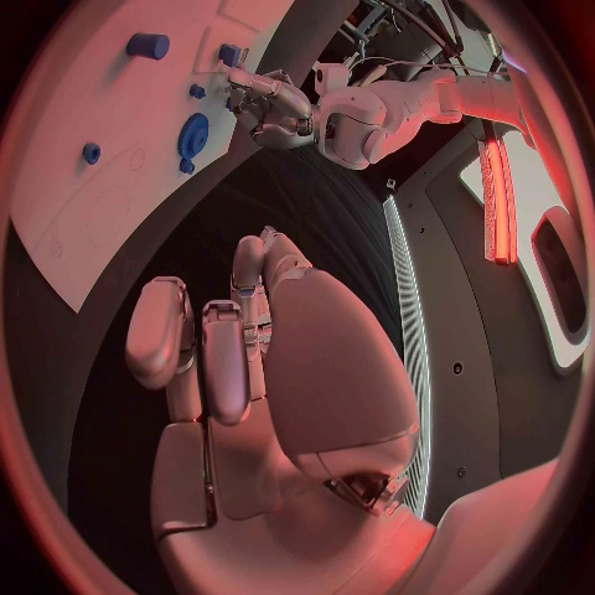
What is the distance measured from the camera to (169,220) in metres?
0.262

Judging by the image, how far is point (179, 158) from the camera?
18.4cm

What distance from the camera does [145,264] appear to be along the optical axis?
0.799ft

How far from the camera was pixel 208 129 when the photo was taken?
8.22 inches

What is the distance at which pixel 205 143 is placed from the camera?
0.197 m

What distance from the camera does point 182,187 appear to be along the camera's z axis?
0.822ft

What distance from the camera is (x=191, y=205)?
325 mm
